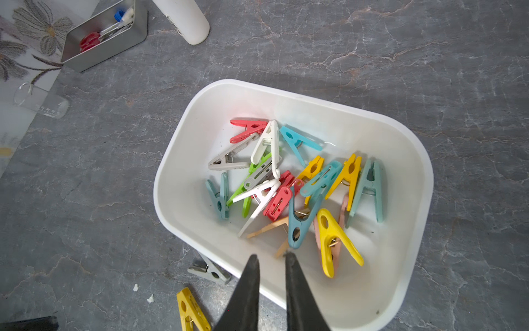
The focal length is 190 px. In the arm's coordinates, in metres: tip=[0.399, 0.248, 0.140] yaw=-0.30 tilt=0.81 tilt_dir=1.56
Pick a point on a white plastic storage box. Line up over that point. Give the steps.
White plastic storage box: pixel (359, 299)
Where the gripper would land: (297, 246)
Error right in the picture ≈ 0.050 m
Error up in the picture ≈ -0.037 m
Picture right, in the arm's axes = (cos(yaw), sin(yaw)) = (cos(-0.30), sin(-0.30)) = (0.955, -0.296)
Picture up, in the arm's axes = (-sin(yaw), cos(yaw)) = (0.296, 0.955)
Move = error right × picture right + error up × picture up = 0.050 × (0.955, -0.296) + (-0.037) × (0.296, 0.955) = (0.037, -0.050) m
Goal = tip + move = (0.399, 0.248) + (0.037, -0.050) = (0.436, 0.198) m
Distance to move = √(0.037² + (-0.050)²) = 0.062 m
Lined up before moving (within 0.02 m)? 0.062 ≥ 0.02, so no
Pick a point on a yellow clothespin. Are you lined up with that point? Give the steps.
Yellow clothespin: pixel (191, 314)
Where the gripper would land: (297, 246)
Error right in the picture ≈ -0.130 m
Error up in the picture ≈ -0.075 m
Picture right, in the arm's axes = (cos(yaw), sin(yaw)) = (cos(-0.30), sin(-0.30)) = (0.955, -0.296)
Picture up, in the arm's axes = (-sin(yaw), cos(yaw)) = (0.296, 0.955)
Move = error right × picture right + error up × picture up = -0.130 × (0.955, -0.296) + (-0.075) × (0.296, 0.955) = (-0.146, -0.033) m
Goal = tip + move = (0.399, 0.248) + (-0.146, -0.033) = (0.253, 0.215) m
Distance to move = √((-0.146)² + (-0.033)²) = 0.150 m
Lined up (within 0.02 m)? 0.150 ≥ 0.02, so no
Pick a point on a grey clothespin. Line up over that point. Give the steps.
Grey clothespin: pixel (212, 272)
Where the gripper would land: (297, 246)
Error right in the picture ≈ -0.107 m
Error up in the picture ≈ -0.033 m
Picture right, in the arm's axes = (cos(yaw), sin(yaw)) = (cos(-0.30), sin(-0.30)) = (0.955, -0.296)
Picture up, in the arm's axes = (-sin(yaw), cos(yaw)) = (0.296, 0.955)
Move = error right × picture right + error up × picture up = -0.107 × (0.955, -0.296) + (-0.033) × (0.296, 0.955) = (-0.112, 0.000) m
Goal = tip + move = (0.399, 0.248) + (-0.112, 0.000) = (0.287, 0.248) m
Distance to move = √((-0.112)² + 0.000²) = 0.112 m
Lined up before moving (within 0.02 m)? 0.112 ≥ 0.02, so no
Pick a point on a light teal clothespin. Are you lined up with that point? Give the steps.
Light teal clothespin: pixel (370, 182)
Where the gripper would land: (297, 246)
Error right in the picture ≈ 0.074 m
Error up in the picture ≈ 0.058 m
Picture right, in the arm's axes = (cos(yaw), sin(yaw)) = (cos(-0.30), sin(-0.30)) = (0.955, -0.296)
Picture up, in the arm's axes = (-sin(yaw), cos(yaw)) = (0.296, 0.955)
Move = error right × picture right + error up × picture up = 0.074 × (0.955, -0.296) + 0.058 × (0.296, 0.955) = (0.088, 0.033) m
Goal = tip + move = (0.399, 0.248) + (0.088, 0.033) = (0.487, 0.281) m
Distance to move = √(0.088² + 0.033²) = 0.094 m
Lined up (within 0.02 m)? 0.094 ≥ 0.02, so no
